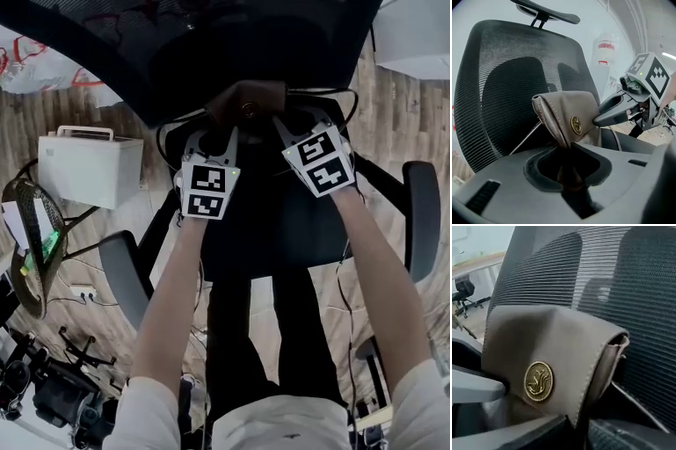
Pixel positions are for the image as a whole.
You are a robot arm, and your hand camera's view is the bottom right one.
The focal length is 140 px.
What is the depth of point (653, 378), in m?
0.111
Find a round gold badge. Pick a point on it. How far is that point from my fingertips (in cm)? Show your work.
Where the fingertips would meet: pixel (569, 414), depth ≈ 10.7 cm
Round gold badge: pixel (537, 380), depth ≈ 12.5 cm
Forward = object depth − fingertip depth = 12.5 − 10.7 = 1.8 cm
Right of the fingertips ≈ -3.1 cm
Down from the fingertips ≈ -2.3 cm
Straight-line distance = √(forward² + right² + down²) = √(1.8² + (-3.1)² + (-2.3)²) = 4.3 cm
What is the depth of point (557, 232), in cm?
17.9
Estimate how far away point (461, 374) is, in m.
0.109
